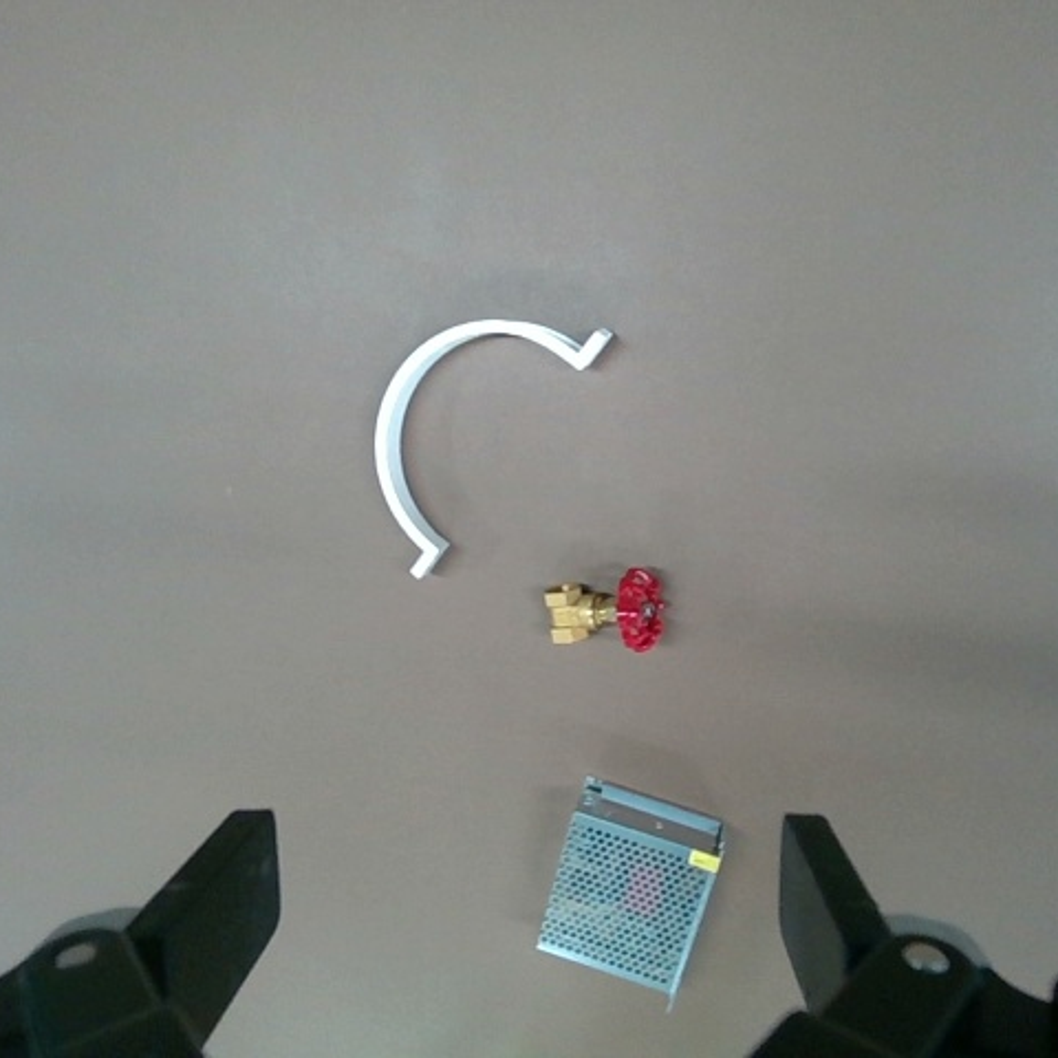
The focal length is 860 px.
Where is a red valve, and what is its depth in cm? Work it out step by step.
Pixel: (642, 605)
Edges: (641, 569), (641, 651)
Span in the image = 651 - 569 = 82 px
Real span ≈ 5.0 cm
Distance = focal length · real span / span in the image = 860 · 5.0 / 82 = 52.4 cm
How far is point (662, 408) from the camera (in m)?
0.535
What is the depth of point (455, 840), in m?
0.620
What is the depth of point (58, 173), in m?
0.579
